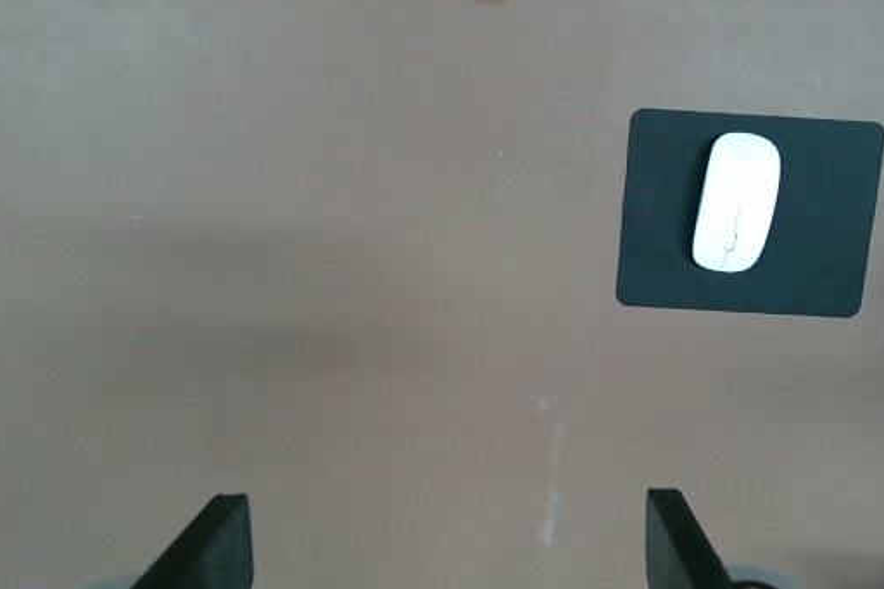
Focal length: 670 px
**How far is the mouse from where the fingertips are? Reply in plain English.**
From the end effector fingertips to the mouse it is 43.8cm.

